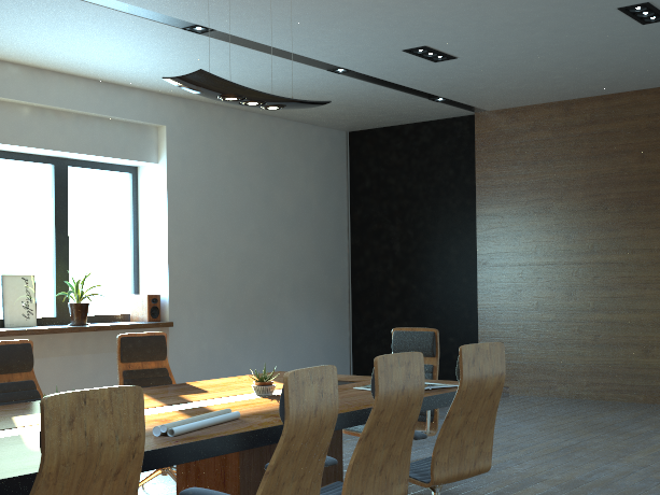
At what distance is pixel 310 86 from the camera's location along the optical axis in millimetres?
10916

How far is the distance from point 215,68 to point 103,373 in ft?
11.6

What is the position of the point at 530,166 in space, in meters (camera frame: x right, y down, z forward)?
(2.54, -1.03, 12.36)

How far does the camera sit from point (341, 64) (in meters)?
9.86

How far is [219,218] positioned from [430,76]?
315 centimetres

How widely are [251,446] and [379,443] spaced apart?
23.4 inches

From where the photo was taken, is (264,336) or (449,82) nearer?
(449,82)

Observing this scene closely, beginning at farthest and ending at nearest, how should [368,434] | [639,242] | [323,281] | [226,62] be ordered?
[323,281]
[639,242]
[226,62]
[368,434]

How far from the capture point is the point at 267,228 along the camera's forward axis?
12.6m

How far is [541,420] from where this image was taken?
1008 centimetres

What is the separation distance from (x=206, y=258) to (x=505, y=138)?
13.8 feet

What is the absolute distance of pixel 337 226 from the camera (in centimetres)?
1388

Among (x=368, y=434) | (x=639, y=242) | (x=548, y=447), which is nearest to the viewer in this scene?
(x=368, y=434)

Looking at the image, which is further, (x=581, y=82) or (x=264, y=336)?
(x=264, y=336)

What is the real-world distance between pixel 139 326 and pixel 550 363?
5.18m

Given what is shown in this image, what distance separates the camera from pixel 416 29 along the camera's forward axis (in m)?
8.63

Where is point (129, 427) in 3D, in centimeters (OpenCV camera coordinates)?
(-64, 58, 302)

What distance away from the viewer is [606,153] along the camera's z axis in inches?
464

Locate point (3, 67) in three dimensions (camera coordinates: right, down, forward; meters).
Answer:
(-3.23, -1.78, 9.35)

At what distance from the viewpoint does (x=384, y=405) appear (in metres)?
4.26

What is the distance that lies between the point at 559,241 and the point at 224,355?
14.5 feet

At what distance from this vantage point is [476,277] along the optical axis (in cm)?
1287
